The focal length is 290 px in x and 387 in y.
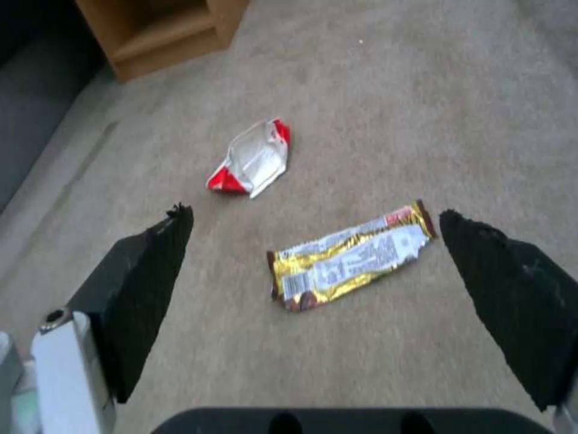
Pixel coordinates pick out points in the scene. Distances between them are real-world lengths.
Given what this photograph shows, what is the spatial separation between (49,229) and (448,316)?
0.735 meters

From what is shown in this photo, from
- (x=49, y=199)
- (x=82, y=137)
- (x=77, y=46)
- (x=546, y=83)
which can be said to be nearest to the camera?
(x=546, y=83)

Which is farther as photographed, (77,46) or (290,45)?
(77,46)

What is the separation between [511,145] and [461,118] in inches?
2.98

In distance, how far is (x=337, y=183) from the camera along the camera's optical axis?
43.9 cm

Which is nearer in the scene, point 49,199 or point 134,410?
point 134,410

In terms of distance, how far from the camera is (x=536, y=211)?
32.7 cm

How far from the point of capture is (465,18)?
0.588 metres

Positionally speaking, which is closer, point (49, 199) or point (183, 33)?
point (49, 199)

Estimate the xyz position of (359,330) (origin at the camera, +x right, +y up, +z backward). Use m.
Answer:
(0.075, -0.091, -0.314)

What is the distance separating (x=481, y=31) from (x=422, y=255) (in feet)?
1.363

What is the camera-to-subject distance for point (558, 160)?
1.160 feet

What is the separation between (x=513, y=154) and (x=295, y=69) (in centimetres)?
45.0

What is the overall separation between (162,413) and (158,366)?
0.047 m

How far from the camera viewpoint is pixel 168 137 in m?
0.673

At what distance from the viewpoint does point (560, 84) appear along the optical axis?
1.373 feet

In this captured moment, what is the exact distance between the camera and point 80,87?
41.41 inches

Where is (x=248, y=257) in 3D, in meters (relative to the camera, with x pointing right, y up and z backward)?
(-0.057, -0.042, -0.413)

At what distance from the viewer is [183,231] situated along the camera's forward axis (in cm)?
11.3

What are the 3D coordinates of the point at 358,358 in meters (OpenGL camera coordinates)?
(0.070, -0.108, -0.299)

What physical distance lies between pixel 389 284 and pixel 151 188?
0.471 m

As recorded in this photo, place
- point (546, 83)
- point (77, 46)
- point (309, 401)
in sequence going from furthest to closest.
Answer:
1. point (77, 46)
2. point (546, 83)
3. point (309, 401)

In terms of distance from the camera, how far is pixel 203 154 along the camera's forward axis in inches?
23.21
